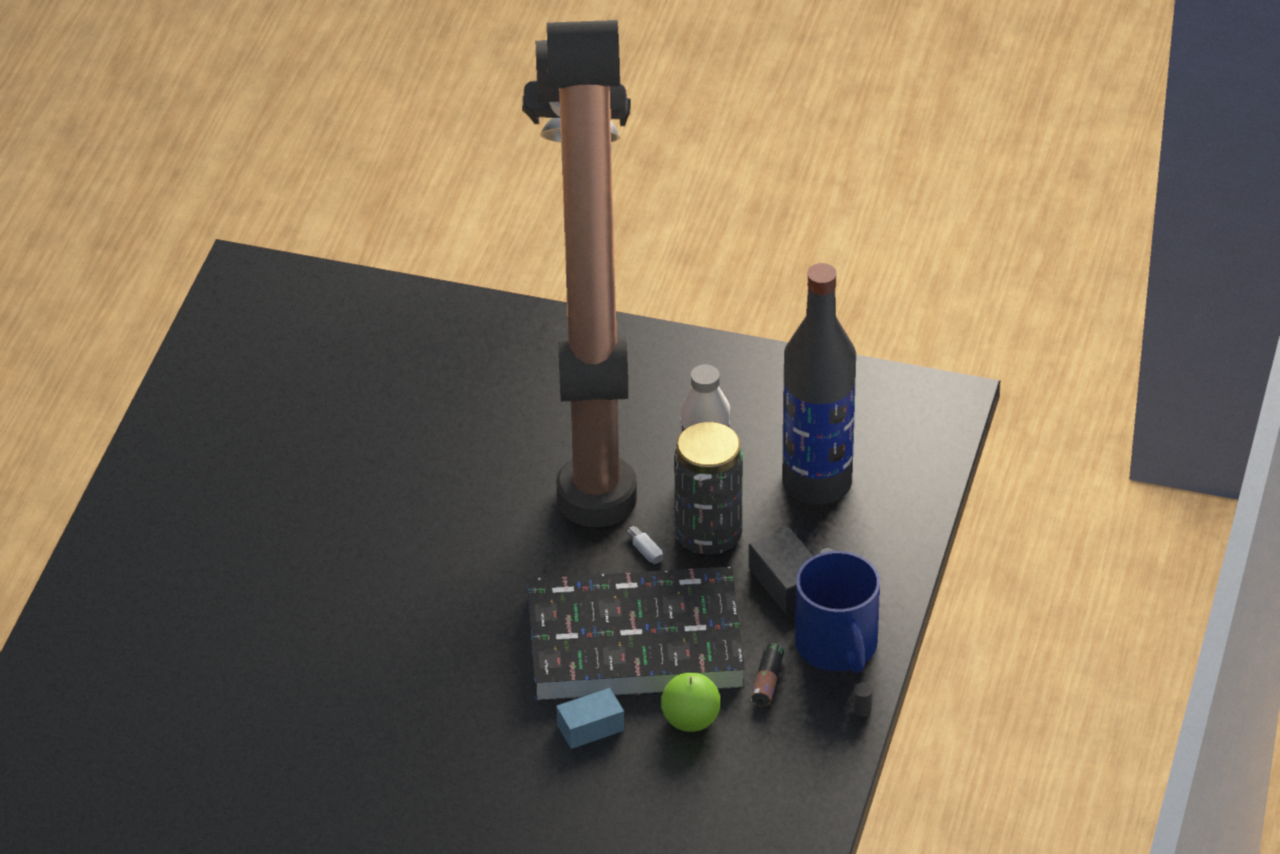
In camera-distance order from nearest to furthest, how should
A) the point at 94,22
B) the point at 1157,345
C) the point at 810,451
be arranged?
the point at 810,451
the point at 1157,345
the point at 94,22

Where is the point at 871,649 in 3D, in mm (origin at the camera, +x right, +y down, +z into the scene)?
(239, 229, 4413)

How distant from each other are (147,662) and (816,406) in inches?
29.34

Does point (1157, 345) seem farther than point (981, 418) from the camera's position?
Yes

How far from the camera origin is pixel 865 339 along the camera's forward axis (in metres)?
5.968

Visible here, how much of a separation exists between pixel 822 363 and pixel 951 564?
1255mm

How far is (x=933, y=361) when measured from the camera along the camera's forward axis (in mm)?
5934

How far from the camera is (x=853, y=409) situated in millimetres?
4519

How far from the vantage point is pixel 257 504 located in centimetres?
459.3

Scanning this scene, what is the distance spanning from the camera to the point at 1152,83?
6.357 m

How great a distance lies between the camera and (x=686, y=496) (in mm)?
4474

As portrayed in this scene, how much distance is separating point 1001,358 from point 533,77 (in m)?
0.905

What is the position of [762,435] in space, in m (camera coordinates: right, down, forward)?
(0.133, 0.009, 4.659)

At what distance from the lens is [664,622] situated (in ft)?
14.509

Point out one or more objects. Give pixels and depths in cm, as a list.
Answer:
- plug (645, 545): 452.2 cm

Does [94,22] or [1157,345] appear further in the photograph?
[94,22]

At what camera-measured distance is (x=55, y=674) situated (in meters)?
4.420

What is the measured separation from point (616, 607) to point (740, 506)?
17.9 cm
